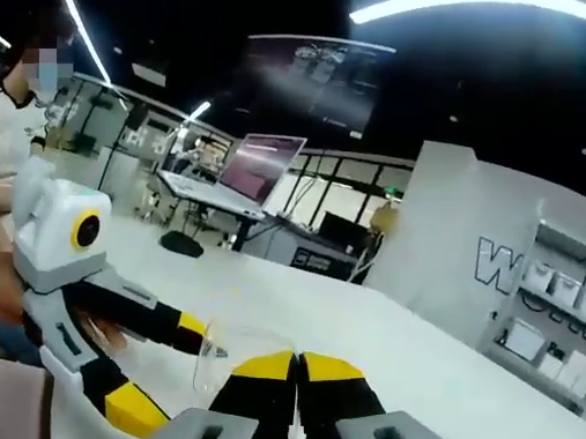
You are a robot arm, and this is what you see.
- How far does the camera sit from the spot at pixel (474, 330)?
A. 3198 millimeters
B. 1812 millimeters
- B
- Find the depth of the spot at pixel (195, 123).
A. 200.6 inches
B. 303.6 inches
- A
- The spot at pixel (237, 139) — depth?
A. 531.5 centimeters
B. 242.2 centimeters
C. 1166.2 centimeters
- A
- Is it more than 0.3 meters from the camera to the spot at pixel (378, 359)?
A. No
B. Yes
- B
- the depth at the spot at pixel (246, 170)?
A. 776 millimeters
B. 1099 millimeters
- A
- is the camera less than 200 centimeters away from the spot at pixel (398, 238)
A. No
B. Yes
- A
